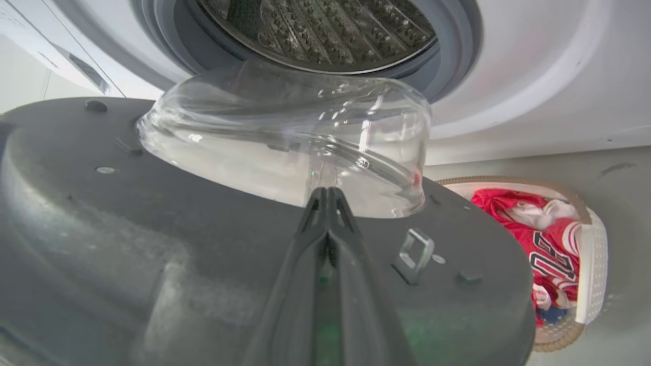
**From where this photo was taken, how far away is the white boxy front-loading washing machine at (x=534, y=76)? In cm, please.**
22.7 cm

**Need depth of the spot at (x=565, y=41) from the camera. In cm, please.**
17.5 cm

**Determine whether the spot at (x=597, y=74) or the spot at (x=481, y=112) is closer to the camera.**
the spot at (x=597, y=74)

**Quick one: depth of the spot at (x=560, y=75)? In cm, please.**
20.7 cm

